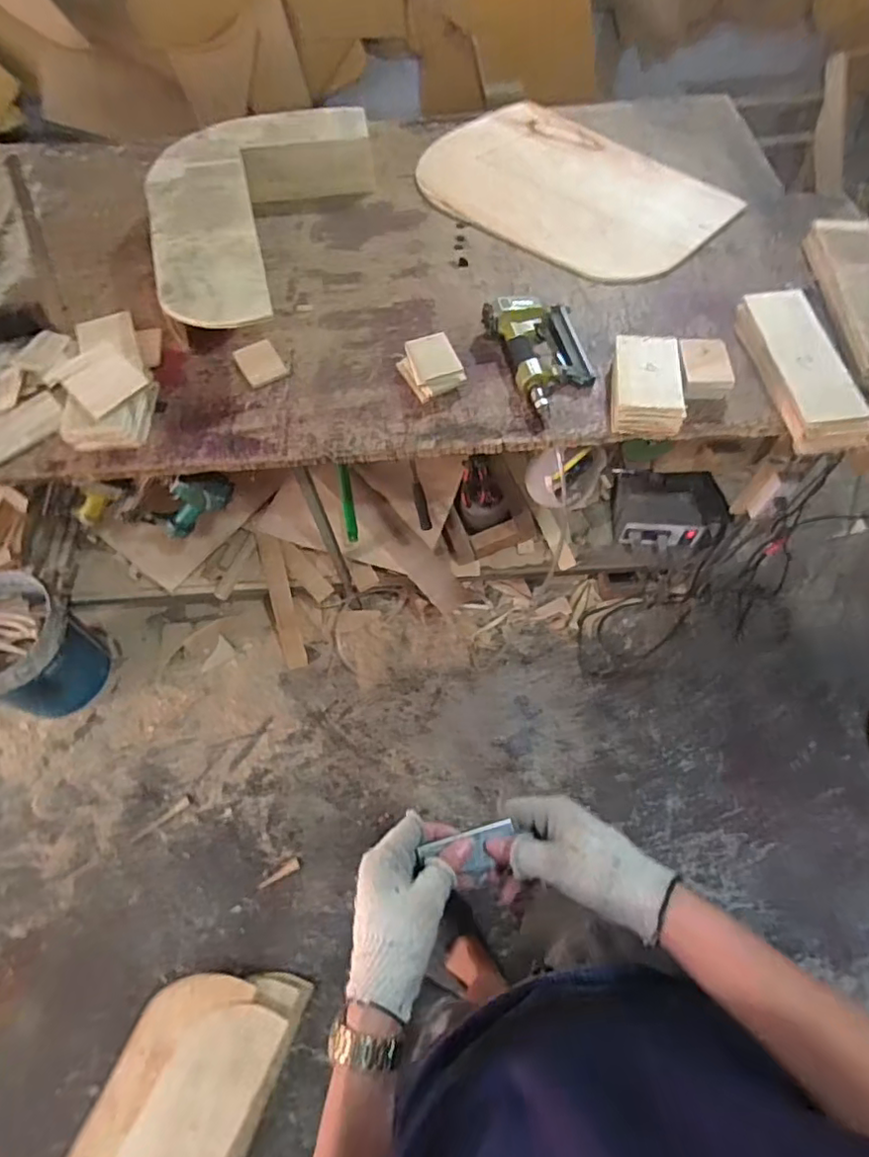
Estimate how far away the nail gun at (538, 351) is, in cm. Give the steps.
Edges: (486, 302), (547, 413)
Actual span ≈ 21.8 cm
Span in the image = √((547 − 486)² + (413 − 302)²) = 127 px
Focal length ≈ 590 px
Distance = focal length × actual span / span in the image = 590 × 21.8 / 127 = 101.3 cm
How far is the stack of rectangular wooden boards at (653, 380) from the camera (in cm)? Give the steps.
Edges: (649, 336), (649, 439)
Actual span ≈ 17.1 cm
Span in the image = 439 − 336 = 103 px
Distance = focal length × actual span / span in the image = 590 × 17.1 / 103 = 98.0 cm
